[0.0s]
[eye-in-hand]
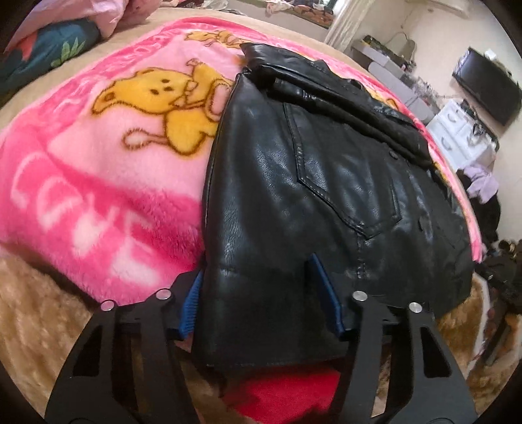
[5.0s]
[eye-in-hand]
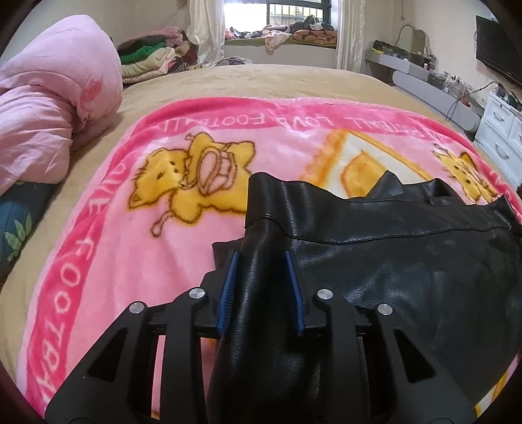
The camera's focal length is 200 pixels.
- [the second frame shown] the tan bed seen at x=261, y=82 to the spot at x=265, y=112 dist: 43 cm
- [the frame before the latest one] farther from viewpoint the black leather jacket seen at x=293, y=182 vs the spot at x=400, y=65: the spot at x=400, y=65
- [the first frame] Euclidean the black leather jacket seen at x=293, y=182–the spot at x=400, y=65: 281 cm
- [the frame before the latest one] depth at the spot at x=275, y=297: 10 cm
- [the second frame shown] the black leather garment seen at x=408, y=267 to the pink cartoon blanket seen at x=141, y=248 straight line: 25 cm
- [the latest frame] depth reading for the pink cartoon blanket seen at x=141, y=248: 18 cm
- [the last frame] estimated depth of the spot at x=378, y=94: 69 cm
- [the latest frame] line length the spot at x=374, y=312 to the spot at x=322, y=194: 10 cm
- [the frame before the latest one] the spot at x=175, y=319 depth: 6 cm
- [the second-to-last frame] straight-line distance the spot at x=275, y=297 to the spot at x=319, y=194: 8 cm
